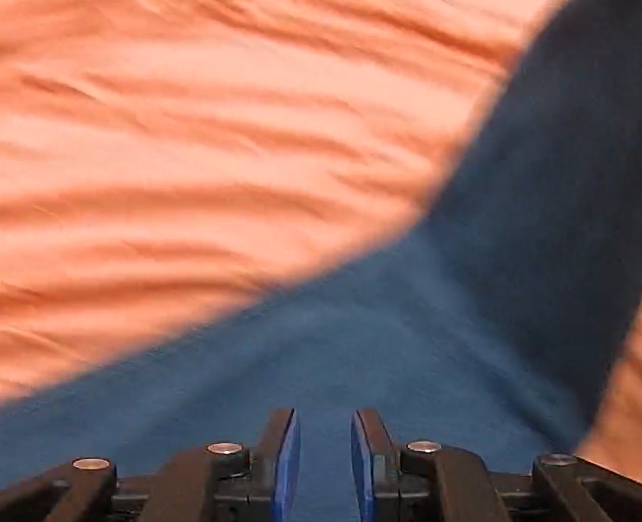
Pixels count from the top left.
If you stretched a string from the surface at (x=408, y=343) straight to the surface at (x=313, y=189), how long would it be in inches?
Looks like 6.6 inches.
Along the viewing direction, how far away is the surface at (x=73, y=260) in inches?
18.0 inches from the camera.
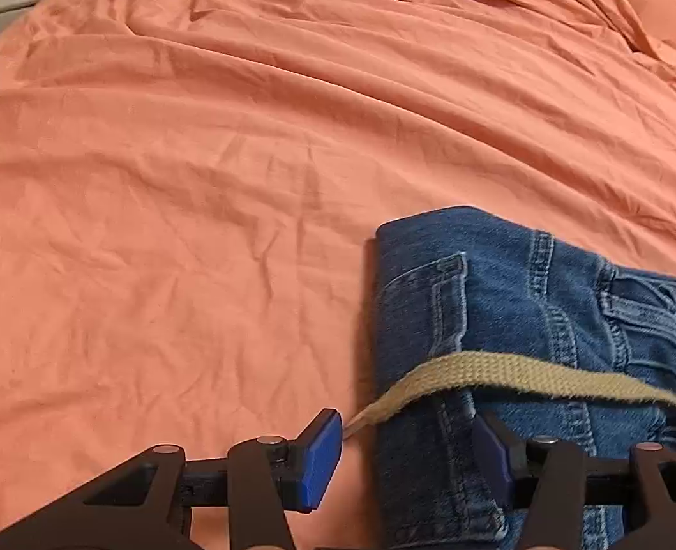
If you stretched a string from the surface at (x=454, y=538) straight to the surface at (x=412, y=69), how long would it be in inches?
Looks like 17.0 inches.
Along the viewing direction, how far away is the surface at (x=144, y=418) in inches?
7.8 inches from the camera.
